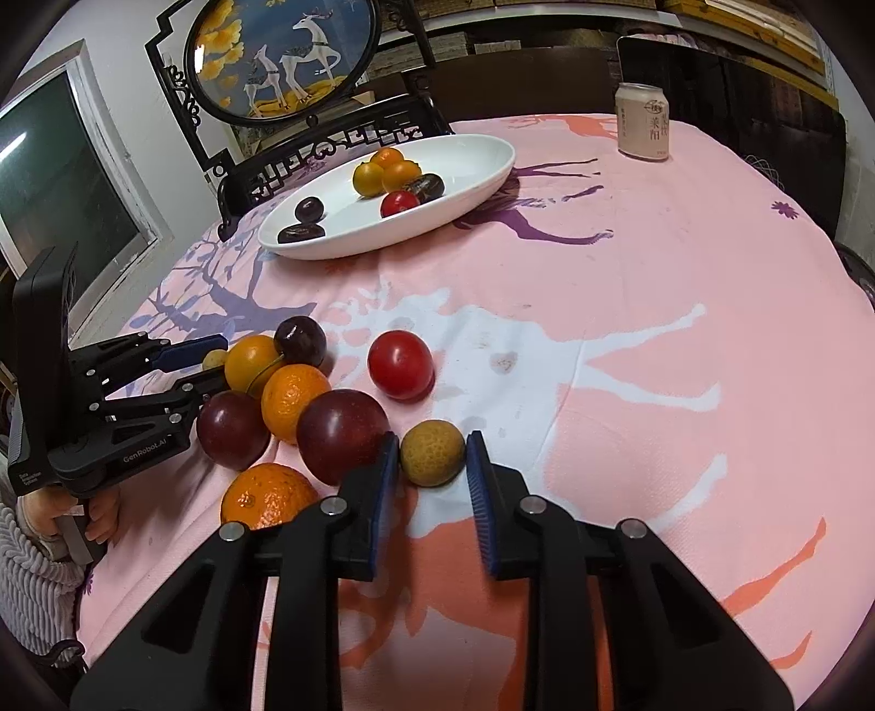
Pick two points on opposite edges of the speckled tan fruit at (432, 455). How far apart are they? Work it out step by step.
True span ≈ 2.6 cm
Opposite edges: (432, 419), (432, 488)
Span in the image = 488 - 419 = 69 px
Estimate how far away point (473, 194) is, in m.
0.210
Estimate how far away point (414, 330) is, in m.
0.184
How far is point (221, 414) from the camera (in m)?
0.137
